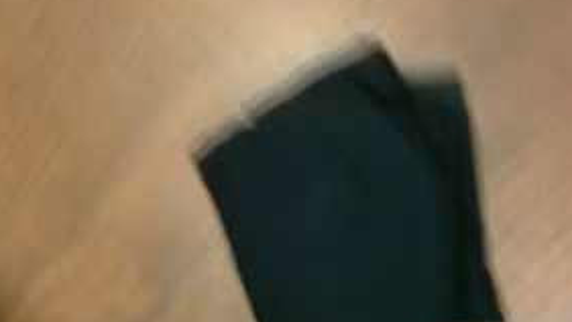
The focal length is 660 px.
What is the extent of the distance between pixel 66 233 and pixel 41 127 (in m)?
0.077

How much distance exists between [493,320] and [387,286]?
0.203 ft

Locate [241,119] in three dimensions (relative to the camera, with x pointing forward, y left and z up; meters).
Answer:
(0.420, 0.030, 0.026)

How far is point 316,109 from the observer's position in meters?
0.402

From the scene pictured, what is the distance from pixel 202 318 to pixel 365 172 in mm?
146

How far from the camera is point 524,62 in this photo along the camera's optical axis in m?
0.383

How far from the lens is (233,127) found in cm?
42.1

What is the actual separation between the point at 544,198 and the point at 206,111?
20.5 cm

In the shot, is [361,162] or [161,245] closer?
[361,162]

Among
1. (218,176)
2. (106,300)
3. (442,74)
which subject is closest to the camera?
(442,74)

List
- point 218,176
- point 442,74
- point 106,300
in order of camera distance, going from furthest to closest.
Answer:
point 106,300 → point 218,176 → point 442,74

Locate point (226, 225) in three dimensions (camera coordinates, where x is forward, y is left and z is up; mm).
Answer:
(422, 39, -41)

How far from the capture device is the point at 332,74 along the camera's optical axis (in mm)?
401

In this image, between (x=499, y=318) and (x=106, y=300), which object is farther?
(x=106, y=300)

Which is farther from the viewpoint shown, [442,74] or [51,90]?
[51,90]

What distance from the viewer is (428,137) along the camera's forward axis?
39.0 cm

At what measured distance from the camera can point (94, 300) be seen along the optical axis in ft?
1.481

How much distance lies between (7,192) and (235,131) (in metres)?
0.181

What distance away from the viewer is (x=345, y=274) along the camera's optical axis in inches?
15.84

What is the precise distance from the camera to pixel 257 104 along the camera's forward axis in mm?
418

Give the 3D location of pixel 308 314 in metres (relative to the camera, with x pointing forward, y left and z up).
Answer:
(0.411, -0.013, -0.095)

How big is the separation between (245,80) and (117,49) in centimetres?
9.3

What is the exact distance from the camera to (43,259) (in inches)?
18.06
